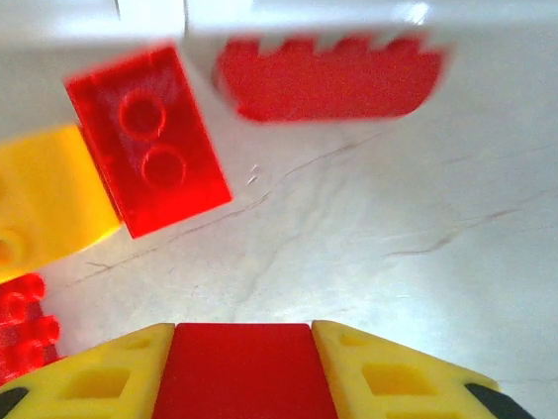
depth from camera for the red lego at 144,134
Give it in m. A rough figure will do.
About 0.11 m.

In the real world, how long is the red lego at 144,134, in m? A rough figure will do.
Maybe 0.05 m.

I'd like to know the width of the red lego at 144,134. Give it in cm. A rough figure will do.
3 cm, roughly.

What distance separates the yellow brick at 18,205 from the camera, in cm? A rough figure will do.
9 cm.

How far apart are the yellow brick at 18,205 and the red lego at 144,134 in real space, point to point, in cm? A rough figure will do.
Estimated: 4 cm.

